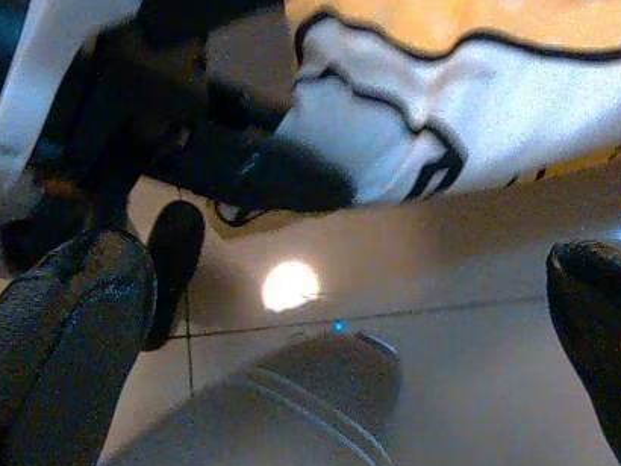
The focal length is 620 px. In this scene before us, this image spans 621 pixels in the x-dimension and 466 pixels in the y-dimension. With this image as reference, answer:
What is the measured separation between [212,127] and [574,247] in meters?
0.12

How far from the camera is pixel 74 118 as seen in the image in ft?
0.51

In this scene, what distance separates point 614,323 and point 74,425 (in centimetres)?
7.0

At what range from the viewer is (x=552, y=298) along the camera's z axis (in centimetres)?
10.6

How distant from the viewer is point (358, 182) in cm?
22.6

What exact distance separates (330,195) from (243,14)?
8.3cm

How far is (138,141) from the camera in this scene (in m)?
0.17

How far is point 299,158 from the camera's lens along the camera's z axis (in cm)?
19.8

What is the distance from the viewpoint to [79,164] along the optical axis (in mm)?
170

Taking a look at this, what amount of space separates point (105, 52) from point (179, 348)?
0.58 m

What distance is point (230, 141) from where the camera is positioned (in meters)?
0.19

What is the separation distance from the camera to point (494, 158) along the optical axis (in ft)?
0.77

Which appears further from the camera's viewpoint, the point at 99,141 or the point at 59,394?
the point at 99,141

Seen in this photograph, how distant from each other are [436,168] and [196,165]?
0.09m

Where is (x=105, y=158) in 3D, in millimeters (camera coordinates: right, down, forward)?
(-58, -21, 173)

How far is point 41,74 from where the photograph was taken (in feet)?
0.44

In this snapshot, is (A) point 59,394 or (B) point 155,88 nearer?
(A) point 59,394

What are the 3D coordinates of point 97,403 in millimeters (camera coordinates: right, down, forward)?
(-28, 22, 80)

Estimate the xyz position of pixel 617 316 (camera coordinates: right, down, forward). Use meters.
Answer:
(0.040, 0.011, 0.083)
